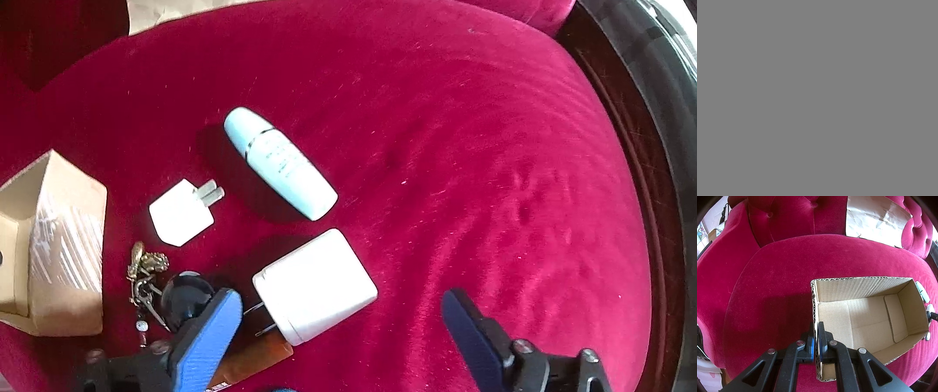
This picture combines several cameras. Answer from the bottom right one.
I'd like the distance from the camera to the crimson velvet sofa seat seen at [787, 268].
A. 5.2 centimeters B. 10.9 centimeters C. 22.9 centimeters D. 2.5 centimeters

C. 22.9 centimeters

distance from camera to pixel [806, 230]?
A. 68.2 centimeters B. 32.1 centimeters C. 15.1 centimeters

B. 32.1 centimeters

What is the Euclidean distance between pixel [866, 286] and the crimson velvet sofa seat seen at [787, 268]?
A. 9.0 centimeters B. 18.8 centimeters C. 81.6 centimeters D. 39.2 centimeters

B. 18.8 centimeters

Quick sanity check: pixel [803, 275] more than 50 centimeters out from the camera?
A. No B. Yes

A. No

